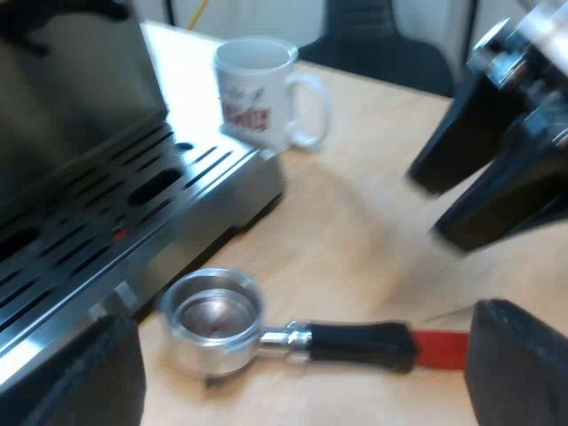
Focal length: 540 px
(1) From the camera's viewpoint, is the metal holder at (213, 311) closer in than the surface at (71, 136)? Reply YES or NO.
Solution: YES
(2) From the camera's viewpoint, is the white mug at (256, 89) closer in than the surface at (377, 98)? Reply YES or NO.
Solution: YES
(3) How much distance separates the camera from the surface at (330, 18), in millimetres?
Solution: 1209 millimetres
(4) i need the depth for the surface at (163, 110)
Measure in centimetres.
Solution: 51.1 centimetres
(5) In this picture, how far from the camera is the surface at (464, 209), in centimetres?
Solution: 24.7 centimetres
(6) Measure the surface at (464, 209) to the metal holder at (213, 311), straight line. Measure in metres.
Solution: 0.169 metres
